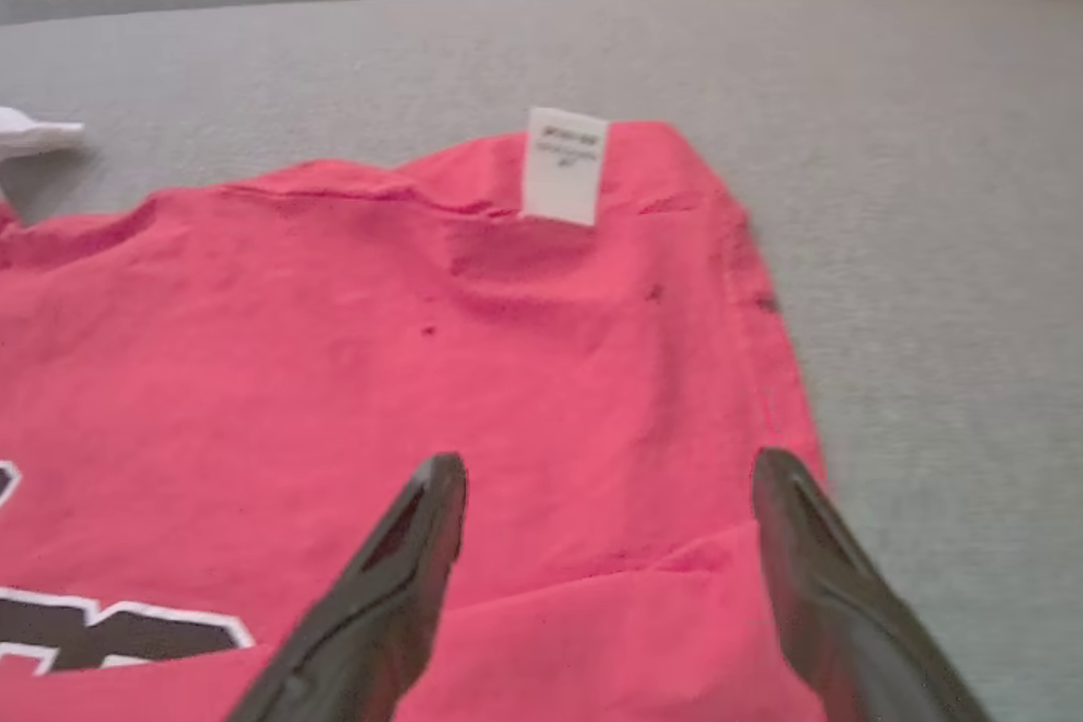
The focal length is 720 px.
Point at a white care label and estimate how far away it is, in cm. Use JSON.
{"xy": [565, 157], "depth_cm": 23.3}
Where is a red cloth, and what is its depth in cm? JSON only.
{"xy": [203, 357], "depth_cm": 21.1}
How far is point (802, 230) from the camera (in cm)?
26.0
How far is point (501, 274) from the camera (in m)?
0.225
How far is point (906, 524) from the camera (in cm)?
19.7
